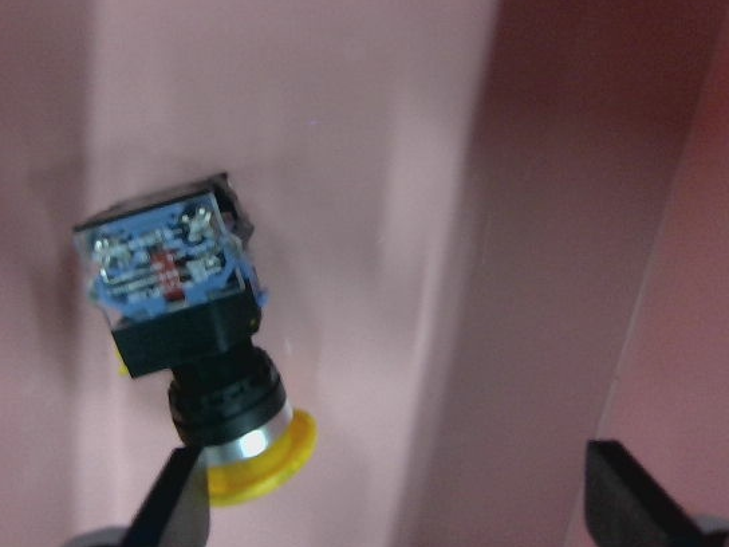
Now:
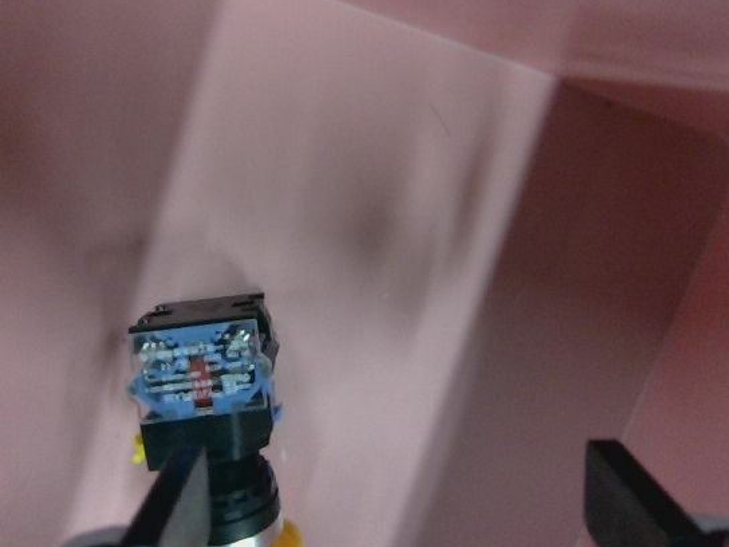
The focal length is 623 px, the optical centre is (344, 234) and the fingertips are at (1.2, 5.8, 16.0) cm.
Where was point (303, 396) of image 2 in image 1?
[291, 277]
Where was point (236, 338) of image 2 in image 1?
[196, 219]
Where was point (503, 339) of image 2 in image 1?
[502, 188]
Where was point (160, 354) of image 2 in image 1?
[114, 251]
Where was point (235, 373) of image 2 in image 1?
[201, 257]
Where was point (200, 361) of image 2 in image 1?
[160, 250]
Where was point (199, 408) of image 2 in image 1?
[170, 302]
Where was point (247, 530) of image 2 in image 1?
[250, 422]
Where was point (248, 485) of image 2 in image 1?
[244, 377]
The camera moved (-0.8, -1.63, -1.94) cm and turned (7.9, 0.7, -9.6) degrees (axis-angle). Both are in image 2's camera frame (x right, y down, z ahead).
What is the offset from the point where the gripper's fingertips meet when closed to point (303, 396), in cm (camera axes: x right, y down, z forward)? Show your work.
Same point in image 1: (291, 277)
Lens distortion: small
Corrected for the turn = (291, 277) rotated by (-7.9, -0.7, 9.6) degrees = (268, 354)
Parallax in y = 354 - 396 = -42 px
Pixels from centre = 354 - 234 = 120 px
Depth = (focal length × move down - pixels from centre × move ahead) / parallax = (623 × (-1.63) - 120 × (-1.94)) / (-42) = (-1015.49 - (-232.8)) / (-42) = -782.69 / (-42) = 18.6 cm
Right of the camera = (x - centre x) × depth / focal length = (303 - 344) × 18.6 / 623 = -1.2 cm
Down from the camera = (y - centre y) × depth / focal length = (396 - 234) × 18.6 / 623 = 4.8 cm
Offset = (right, down, depth) - fingertips = (-1.2, 4.8, 18.6) - (1.2, 5.8, 16.0) = (-2.4, -1.0, 2.6) cm
Between the fingers? no
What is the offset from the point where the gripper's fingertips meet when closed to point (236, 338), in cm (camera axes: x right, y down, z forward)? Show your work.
Same point in image 1: (196, 219)
Lens distortion: small
Corrected for the turn = (196, 219) rotated by (-7.9, -0.7, 9.6) degrees = (185, 280)
Parallax in y = 280 - 338 = -58 px
Pixels from centre = 280 - 234 = 46 px
Depth = (focal length × move down - pixels from centre × move ahead) / parallax = (623 × (-1.63) - 46 × (-1.94)) / (-58) = (-1015.49 - (-89.24)) / (-58) = -926.25 / (-58) = 16.0 cm
Right of the camera = (x - centre x) × depth / focal length = (236 - 344) × 16.0 / 623 = -2.8 cm
Down from the camera = (y - centre y) × depth / focal length = (338 - 234) × 16.0 / 623 = 2.7 cm
Offset = (right, down, depth) - fingertips = (-2.8, 2.7, 16.0) - (1.2, 5.8, 16.0) = (-4.0, -3.1, 0.0) cm
Between the fingers? no
